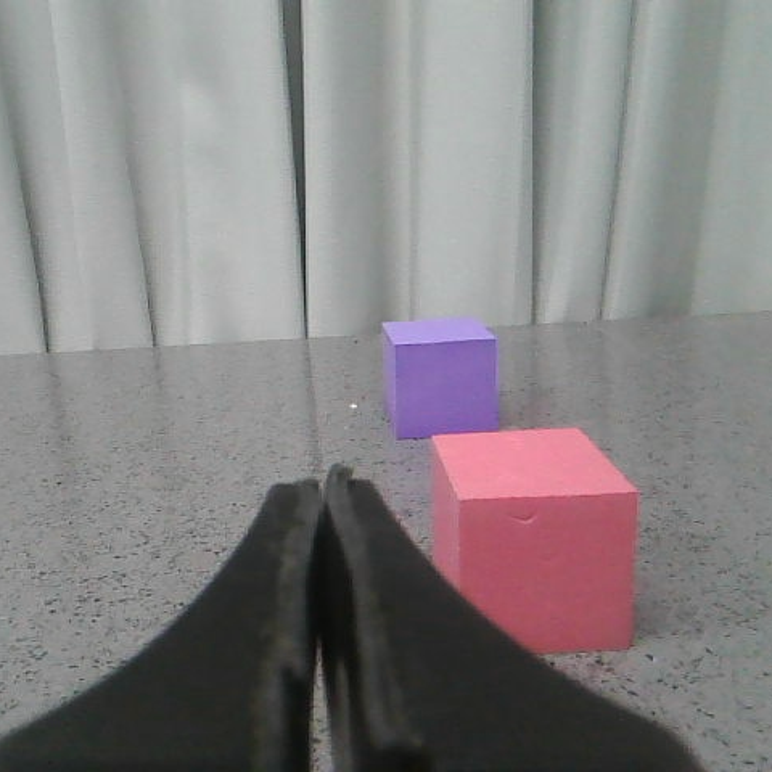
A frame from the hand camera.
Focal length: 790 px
Prompt: Along the approach direction, how far is the purple cube past the fingertips? (Unit: cm) Round it. Reply in plain English.
Response: Estimated 34 cm.

Prompt: I need to center on the purple cube. Shift left or right? Reply in plain English.
Response: I'm going with right.

